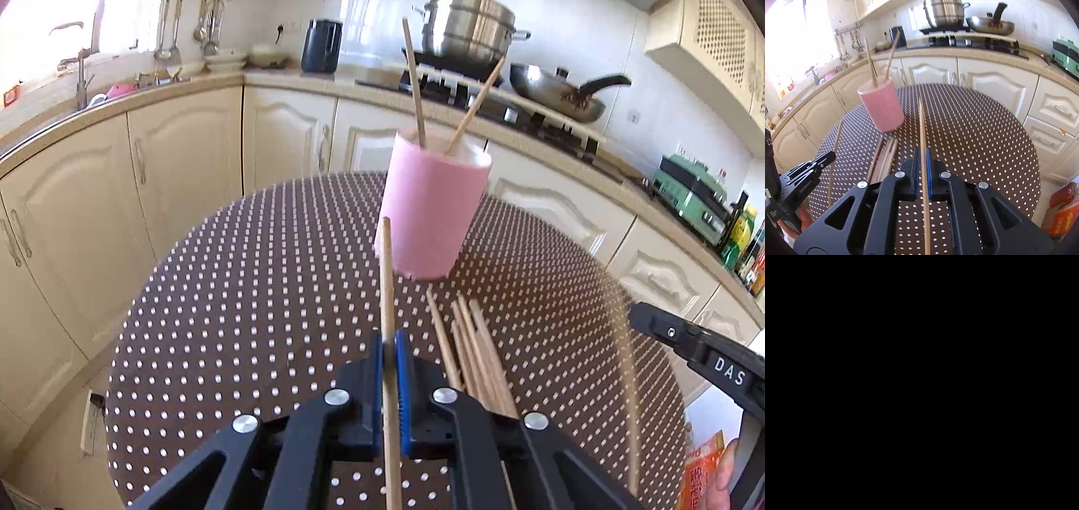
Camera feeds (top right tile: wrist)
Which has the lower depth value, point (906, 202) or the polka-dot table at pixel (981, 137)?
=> point (906, 202)
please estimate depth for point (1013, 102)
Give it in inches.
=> 18
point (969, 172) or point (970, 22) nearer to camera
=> point (969, 172)
